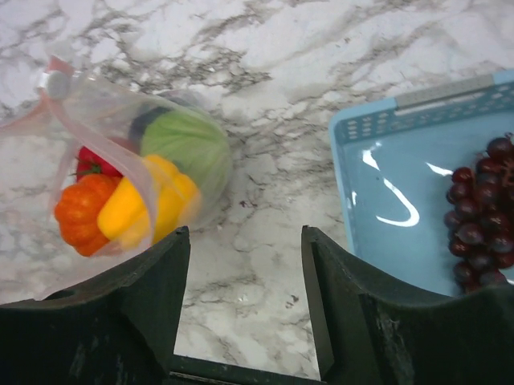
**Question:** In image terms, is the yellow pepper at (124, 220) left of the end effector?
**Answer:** Yes.

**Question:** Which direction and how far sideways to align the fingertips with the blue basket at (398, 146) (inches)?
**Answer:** Right: 6.6 in.

